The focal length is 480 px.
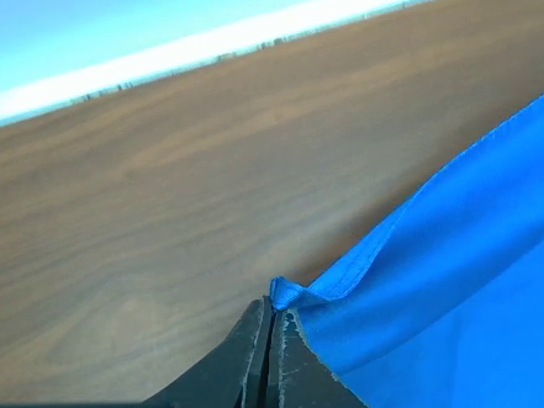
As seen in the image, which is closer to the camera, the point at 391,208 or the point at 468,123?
the point at 391,208

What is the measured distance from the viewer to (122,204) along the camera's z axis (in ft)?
1.120

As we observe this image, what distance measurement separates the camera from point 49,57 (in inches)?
13.63

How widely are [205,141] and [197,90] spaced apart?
0.041 metres

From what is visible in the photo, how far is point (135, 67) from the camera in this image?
37.1 centimetres

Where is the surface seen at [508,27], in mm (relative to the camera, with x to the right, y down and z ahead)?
(205, -153, 412)

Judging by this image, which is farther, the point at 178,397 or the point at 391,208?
the point at 391,208

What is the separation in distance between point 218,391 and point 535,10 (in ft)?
1.524

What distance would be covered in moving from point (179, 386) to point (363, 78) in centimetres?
34.2

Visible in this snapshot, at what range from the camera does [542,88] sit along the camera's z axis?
39.8cm

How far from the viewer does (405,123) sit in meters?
0.378

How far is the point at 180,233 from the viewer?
0.339 m

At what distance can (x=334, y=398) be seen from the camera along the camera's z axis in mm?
76

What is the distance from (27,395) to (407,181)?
0.298 meters

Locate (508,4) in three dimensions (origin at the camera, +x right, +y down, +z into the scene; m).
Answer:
(0.208, -0.176, 0.419)

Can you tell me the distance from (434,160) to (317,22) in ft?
0.481

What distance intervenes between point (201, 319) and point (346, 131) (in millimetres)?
176

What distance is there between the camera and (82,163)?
1.137 feet

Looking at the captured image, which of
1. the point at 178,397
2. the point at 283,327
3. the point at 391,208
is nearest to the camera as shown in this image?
the point at 178,397

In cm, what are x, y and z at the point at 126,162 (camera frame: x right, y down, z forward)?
(-10.3, -2.9, 35.0)

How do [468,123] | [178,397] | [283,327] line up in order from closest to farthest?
[178,397] < [283,327] < [468,123]

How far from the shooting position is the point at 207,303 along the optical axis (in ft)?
1.073
